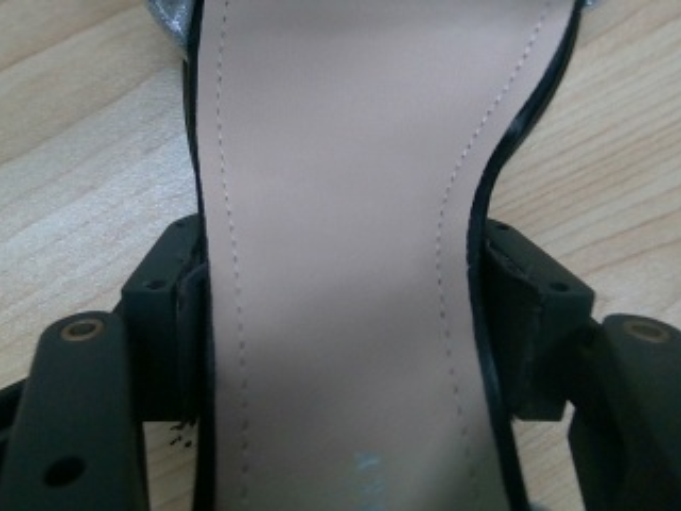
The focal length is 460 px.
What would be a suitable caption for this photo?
Gripper fingers around a stitched beige item on wood
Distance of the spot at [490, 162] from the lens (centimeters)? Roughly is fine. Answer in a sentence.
The depth is 9 centimeters.
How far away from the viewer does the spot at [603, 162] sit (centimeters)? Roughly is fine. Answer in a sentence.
It's 12 centimeters away.
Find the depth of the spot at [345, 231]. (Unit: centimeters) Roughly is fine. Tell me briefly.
Estimated at 8 centimeters.
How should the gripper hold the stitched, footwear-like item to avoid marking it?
Gently, by its side edges
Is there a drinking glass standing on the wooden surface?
No
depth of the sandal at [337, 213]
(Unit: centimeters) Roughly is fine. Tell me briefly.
8 centimeters.
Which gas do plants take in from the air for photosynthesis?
Carbon dioxide
